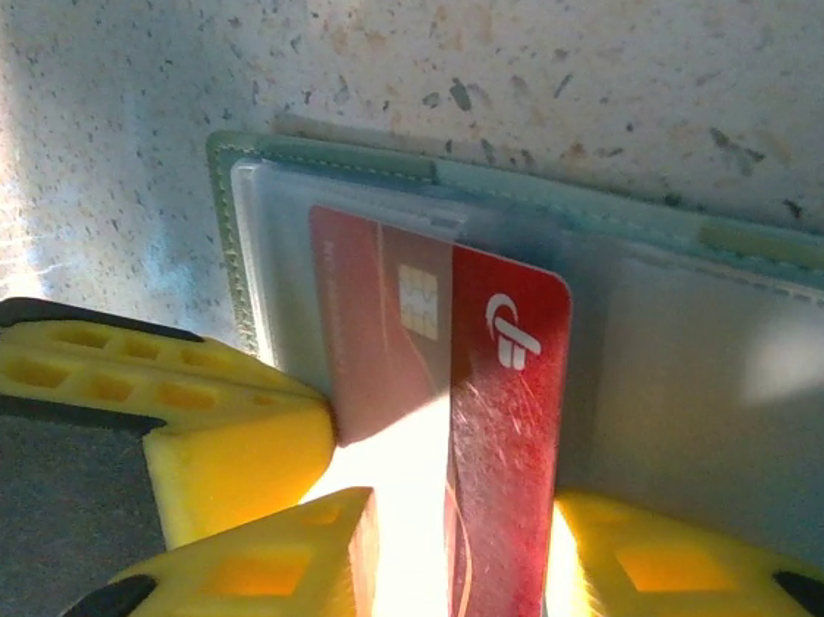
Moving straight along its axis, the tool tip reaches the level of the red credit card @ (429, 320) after 0.5 in.
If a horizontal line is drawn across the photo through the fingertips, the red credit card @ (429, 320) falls above it.
